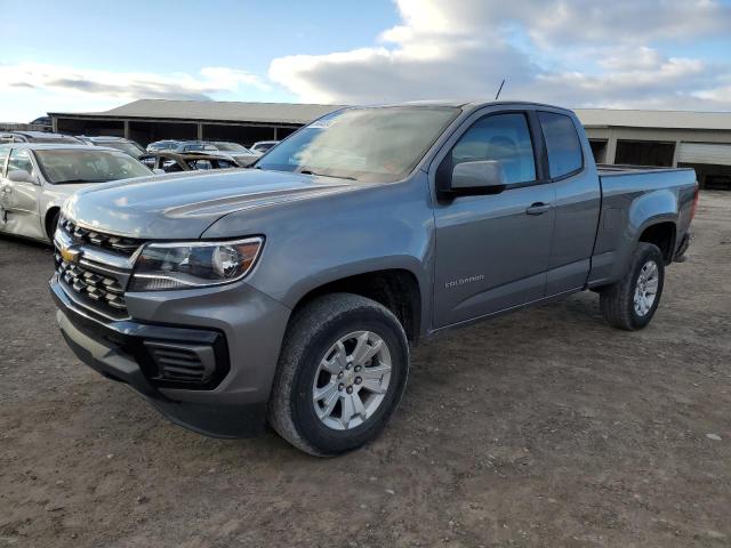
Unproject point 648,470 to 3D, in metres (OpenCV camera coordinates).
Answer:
(1.45, 1.01, 3.14)

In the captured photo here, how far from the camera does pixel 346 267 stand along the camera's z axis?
2957 mm

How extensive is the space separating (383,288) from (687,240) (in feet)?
12.7

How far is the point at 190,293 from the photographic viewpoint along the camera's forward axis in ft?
8.55

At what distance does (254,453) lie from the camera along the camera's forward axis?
10.6ft

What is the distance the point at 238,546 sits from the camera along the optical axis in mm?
2486

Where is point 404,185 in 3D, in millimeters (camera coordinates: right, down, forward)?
(213, -479, 3326)

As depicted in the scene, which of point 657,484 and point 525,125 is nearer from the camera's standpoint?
point 657,484

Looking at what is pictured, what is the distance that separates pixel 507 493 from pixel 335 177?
6.44 feet

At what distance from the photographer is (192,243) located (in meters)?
2.64

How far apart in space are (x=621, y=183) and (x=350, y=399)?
3073mm

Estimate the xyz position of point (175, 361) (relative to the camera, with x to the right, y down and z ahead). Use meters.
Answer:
(-0.81, 0.37, 2.63)

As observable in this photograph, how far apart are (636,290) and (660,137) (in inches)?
1367

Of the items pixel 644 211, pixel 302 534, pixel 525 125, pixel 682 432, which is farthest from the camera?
pixel 644 211

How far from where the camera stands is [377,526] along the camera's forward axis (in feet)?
8.65

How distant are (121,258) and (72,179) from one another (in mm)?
5938

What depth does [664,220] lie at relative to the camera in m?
5.38

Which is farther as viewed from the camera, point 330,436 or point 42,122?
point 42,122

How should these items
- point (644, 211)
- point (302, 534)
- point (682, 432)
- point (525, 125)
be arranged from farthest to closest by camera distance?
point (644, 211), point (525, 125), point (682, 432), point (302, 534)

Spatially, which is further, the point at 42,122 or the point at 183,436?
the point at 42,122

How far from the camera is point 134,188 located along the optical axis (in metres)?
3.28

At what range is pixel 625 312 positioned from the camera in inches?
209

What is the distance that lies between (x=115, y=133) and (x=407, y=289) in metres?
58.2
